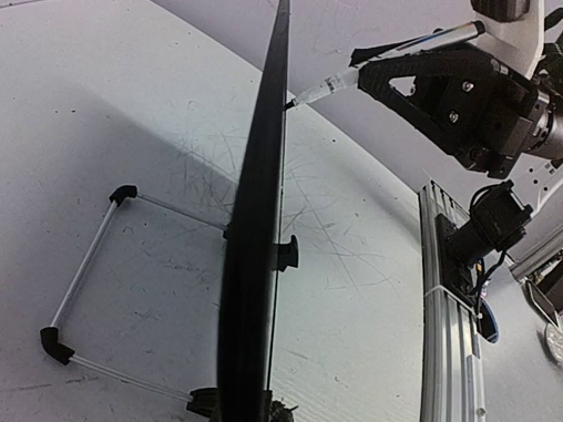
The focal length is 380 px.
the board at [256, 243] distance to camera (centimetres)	6
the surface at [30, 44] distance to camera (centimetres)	36
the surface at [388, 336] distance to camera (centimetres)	38
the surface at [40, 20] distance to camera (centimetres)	40
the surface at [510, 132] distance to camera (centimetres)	19
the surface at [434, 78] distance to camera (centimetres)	22
